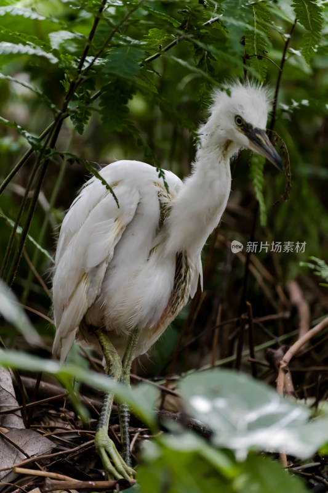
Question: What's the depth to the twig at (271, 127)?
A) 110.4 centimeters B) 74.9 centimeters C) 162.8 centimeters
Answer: B

